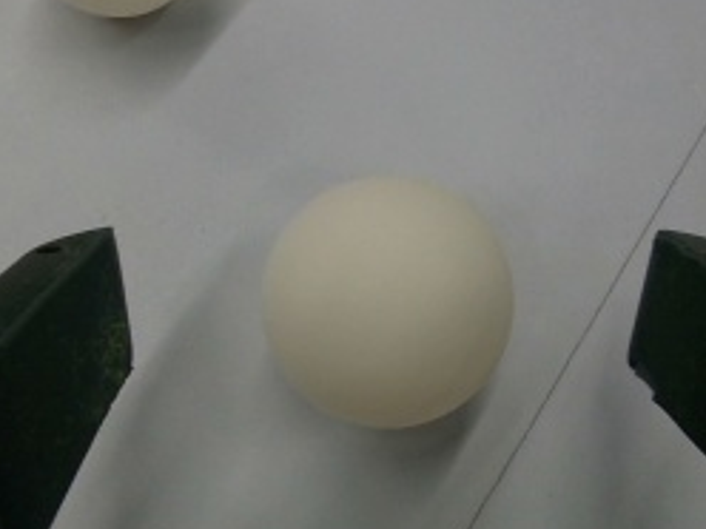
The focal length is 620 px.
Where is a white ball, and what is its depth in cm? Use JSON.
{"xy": [388, 302], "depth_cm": 8.4}
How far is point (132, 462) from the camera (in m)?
0.112
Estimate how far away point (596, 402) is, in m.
0.119
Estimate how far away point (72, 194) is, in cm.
12.5
